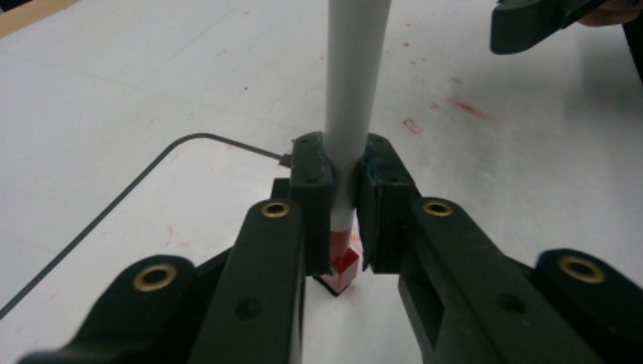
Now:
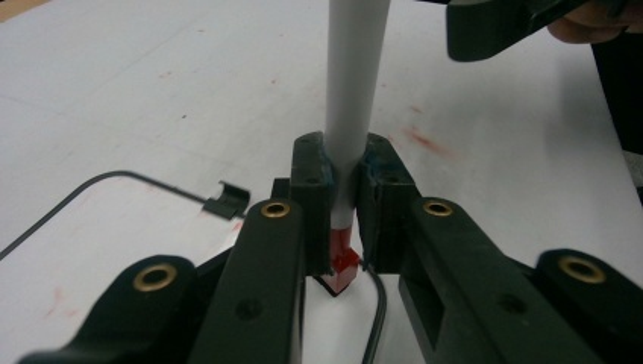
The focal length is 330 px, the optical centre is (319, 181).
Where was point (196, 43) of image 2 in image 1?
[244, 24]
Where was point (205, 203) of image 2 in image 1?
[280, 159]
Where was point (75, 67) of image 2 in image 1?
[138, 47]
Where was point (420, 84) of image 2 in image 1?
[458, 58]
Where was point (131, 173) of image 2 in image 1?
[211, 135]
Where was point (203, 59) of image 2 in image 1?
[254, 39]
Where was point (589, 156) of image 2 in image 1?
[622, 120]
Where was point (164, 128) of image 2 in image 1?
[230, 98]
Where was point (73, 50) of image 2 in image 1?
[133, 33]
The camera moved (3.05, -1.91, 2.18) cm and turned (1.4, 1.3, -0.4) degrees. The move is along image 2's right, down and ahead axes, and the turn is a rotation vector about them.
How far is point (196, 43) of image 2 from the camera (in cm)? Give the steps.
Match in image 1: (244, 24)
Lens distortion: small
With the camera's turn undone = (244, 24) rotated by (-1.4, -1.3, 0.4) degrees = (238, 32)
Disparity in x = 238 - 196 = 42 px
Pixels from centre = 238 - 319 = -81 px
Depth = (focal length * move right - pixels from centre * move ahead) / disparity = (330 * 3.05 - (-81) * 2.18) / 42 = (1006.5 - (-176.58)) / 42 = 1183.08 / 42 = 28.2 cm
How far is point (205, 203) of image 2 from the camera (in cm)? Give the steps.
Match in image 1: (280, 159)
Lens distortion: small
With the camera's turn undone = (280, 159) rotated by (-1.4, -1.3, 0.4) degrees = (273, 167)
Disparity in x = 273 - 205 = 68 px
Pixels from centre = 273 - 319 = -46 px
Depth = (focal length * move right - pixels from centre * move ahead) / disparity = (330 * 3.05 - (-46) * 2.18) / 68 = (1006.5 - (-100.28)) / 68 = 1106.78 / 68 = 16.3 cm
